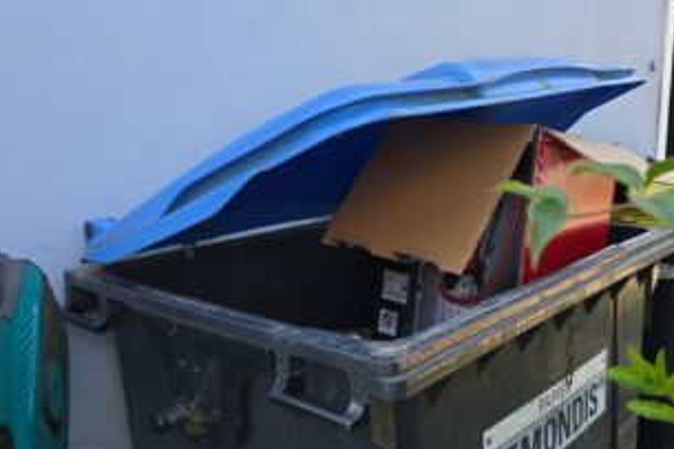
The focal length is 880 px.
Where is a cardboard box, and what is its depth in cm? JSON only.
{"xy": [465, 213], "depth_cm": 187.2}
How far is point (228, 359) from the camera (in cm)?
165.9
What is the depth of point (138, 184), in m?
2.07
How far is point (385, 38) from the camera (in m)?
2.64
